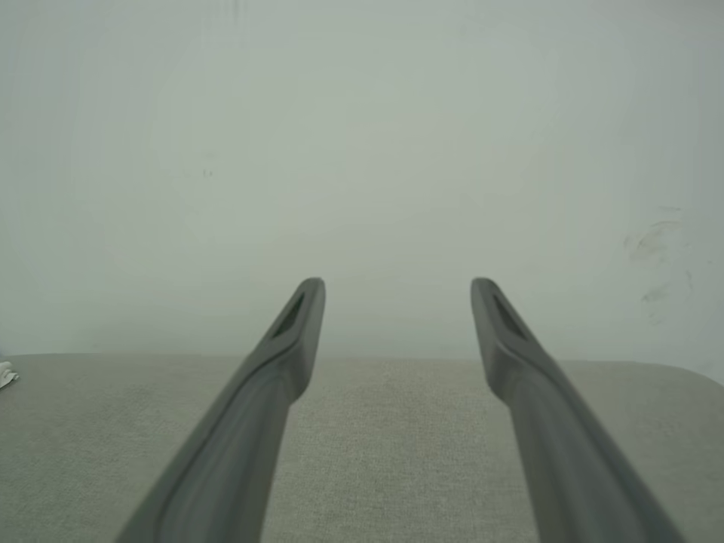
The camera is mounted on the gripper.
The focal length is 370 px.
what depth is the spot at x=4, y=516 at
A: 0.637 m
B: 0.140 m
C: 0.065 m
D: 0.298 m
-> D: 0.298 m
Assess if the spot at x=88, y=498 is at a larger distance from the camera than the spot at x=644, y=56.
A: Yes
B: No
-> B: No
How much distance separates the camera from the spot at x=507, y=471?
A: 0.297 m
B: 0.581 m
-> A: 0.297 m
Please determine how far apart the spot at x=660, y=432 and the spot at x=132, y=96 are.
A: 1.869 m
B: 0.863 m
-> B: 0.863 m
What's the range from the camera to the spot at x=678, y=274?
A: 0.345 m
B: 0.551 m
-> B: 0.551 m
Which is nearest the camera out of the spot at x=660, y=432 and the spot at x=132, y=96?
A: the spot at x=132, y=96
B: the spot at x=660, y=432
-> B: the spot at x=660, y=432
